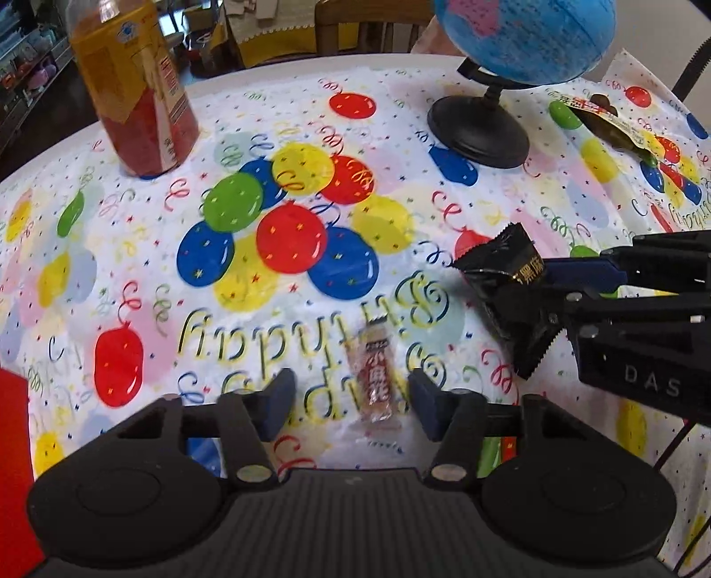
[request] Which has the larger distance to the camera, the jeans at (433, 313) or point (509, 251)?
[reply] I can't see the jeans here.
[request] Is a yellow-red drink bottle in the frame? (Y/N)
[reply] Y
[request] Where in the image do you see the balloon tablecloth, and how far from the camera (in inches)?
[reply] (133, 276), 7.4 inches
